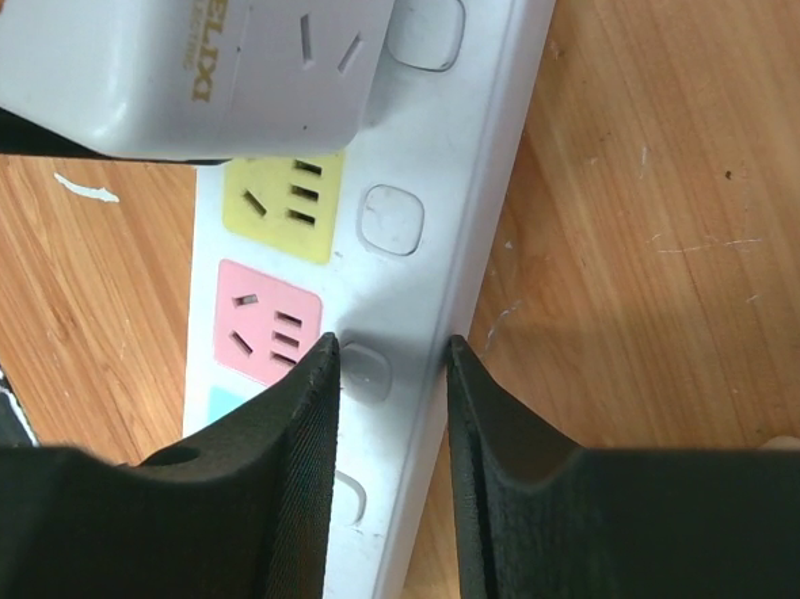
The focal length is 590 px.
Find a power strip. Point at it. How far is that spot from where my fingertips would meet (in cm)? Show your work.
Where the fingertips would meet: at (398, 347), depth ≈ 14.9 cm
Power strip: at (345, 239), depth ≈ 14.0 cm
Ahead = object depth − fingertip depth = 14.0 − 14.9 = -0.9 cm
Right of the fingertips ≈ -1.2 cm
Down from the fingertips ≈ -2.7 cm
Distance = √(ahead² + right² + down²) = √((-0.9)² + (-1.2)² + (-2.7)²) = 3.1 cm
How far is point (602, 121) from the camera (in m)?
0.137
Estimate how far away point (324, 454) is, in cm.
10.1
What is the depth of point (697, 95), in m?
0.128
